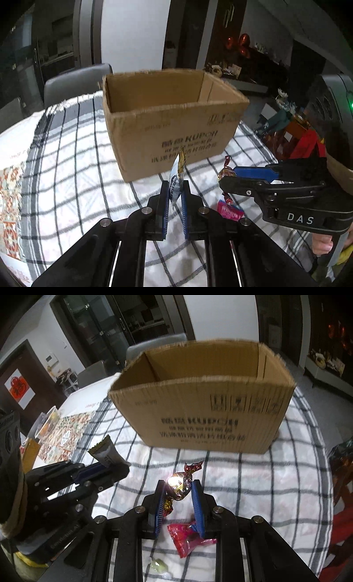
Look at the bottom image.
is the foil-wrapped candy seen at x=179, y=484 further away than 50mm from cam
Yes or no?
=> yes
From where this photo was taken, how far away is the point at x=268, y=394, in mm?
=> 106mm
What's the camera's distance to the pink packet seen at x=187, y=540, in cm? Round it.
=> 16cm
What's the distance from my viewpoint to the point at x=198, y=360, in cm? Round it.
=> 22cm
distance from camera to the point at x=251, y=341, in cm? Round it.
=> 16cm
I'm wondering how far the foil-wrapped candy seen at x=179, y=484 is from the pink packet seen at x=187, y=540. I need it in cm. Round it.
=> 10cm
